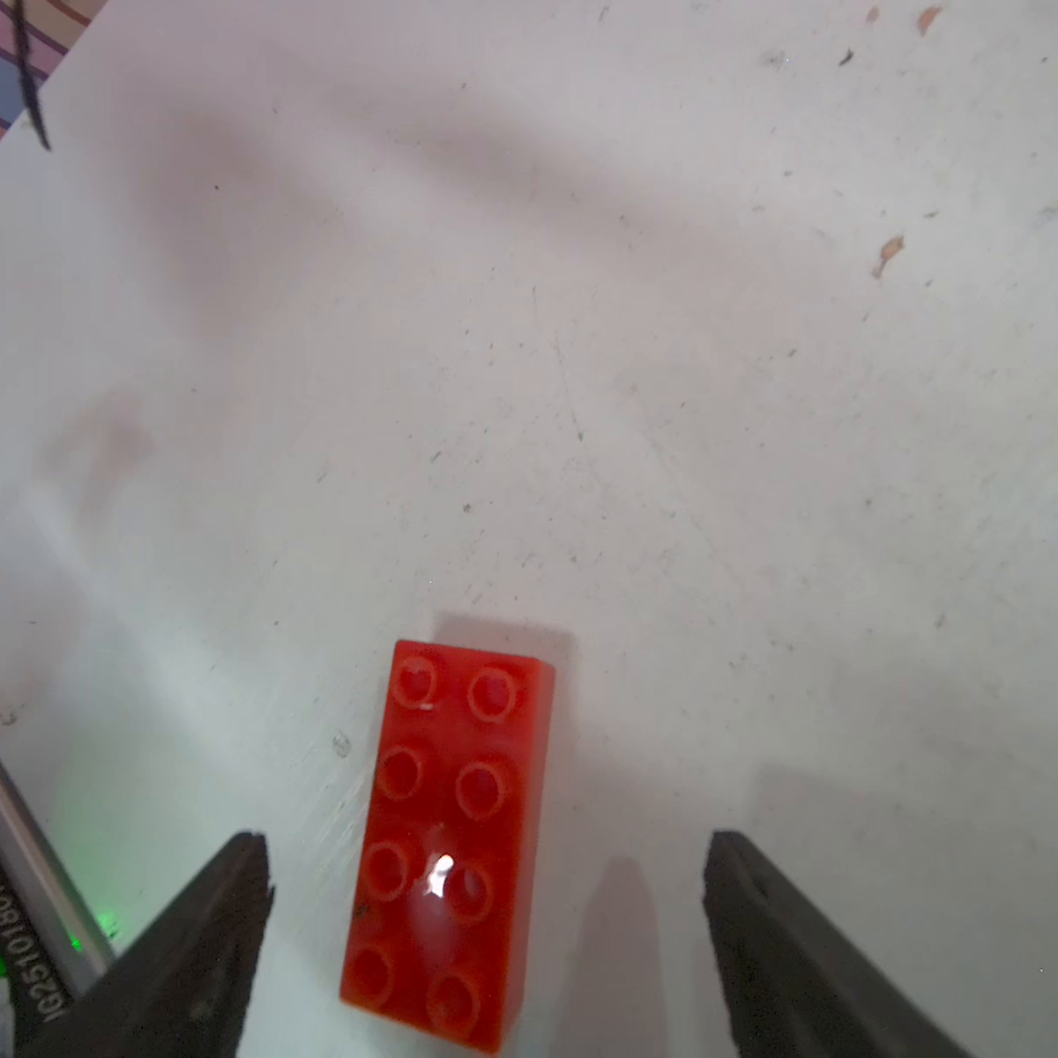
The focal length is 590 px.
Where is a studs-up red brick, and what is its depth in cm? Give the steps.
Position in the image: (439, 923)
Edge pixels: (366, 833), (533, 859)
Span in pixels = √((533 − 366)² + (859 − 833)²) = 169 px
Physical span ≈ 3.2 cm
Depth = focal length × physical span / span in pixels = 590 × 3.2 / 169 = 11.2 cm
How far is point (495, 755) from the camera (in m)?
0.112
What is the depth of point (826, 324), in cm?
13.5
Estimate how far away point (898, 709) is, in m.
0.113
